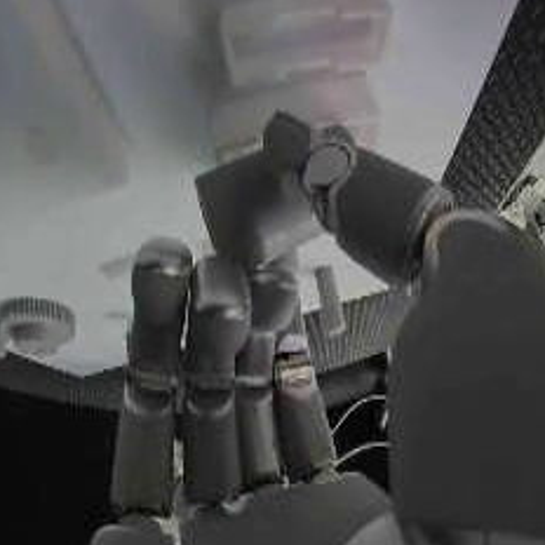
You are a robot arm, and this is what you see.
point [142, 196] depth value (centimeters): 15.0
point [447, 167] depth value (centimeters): 18.4
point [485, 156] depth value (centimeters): 17.8
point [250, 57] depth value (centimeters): 9.9
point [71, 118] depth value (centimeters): 10.8
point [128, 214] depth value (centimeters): 15.8
